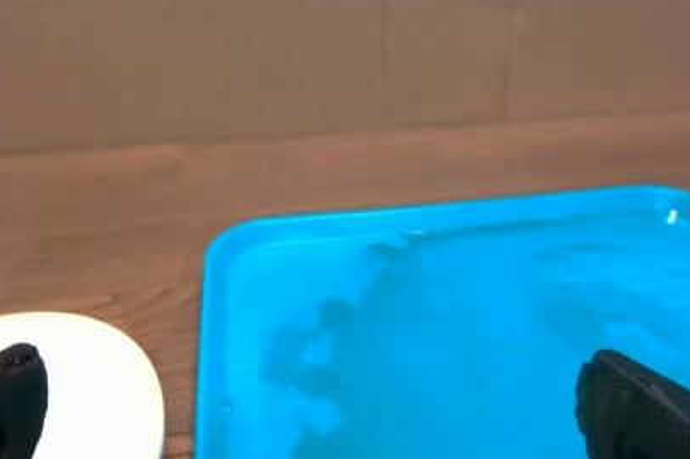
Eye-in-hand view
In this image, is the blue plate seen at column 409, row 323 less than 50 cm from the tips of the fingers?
yes
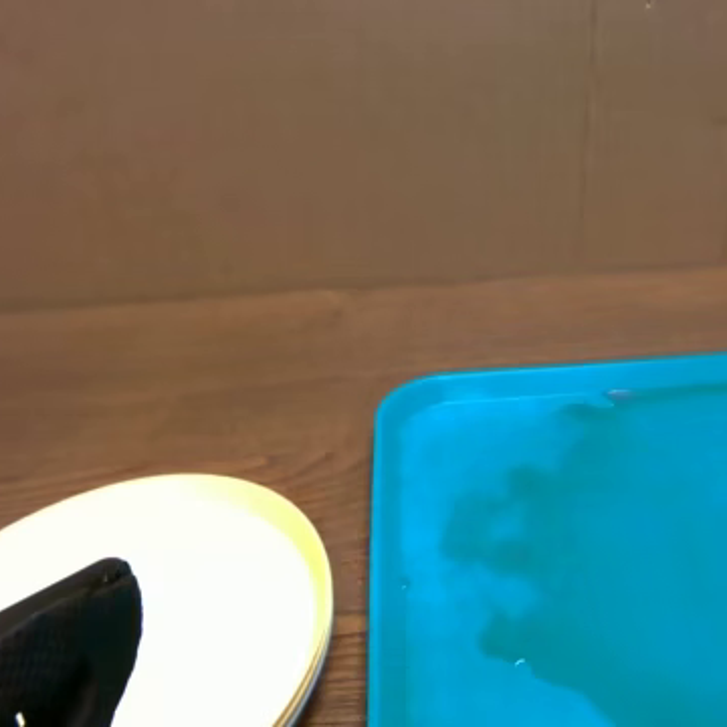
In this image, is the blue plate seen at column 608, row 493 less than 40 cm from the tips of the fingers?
yes
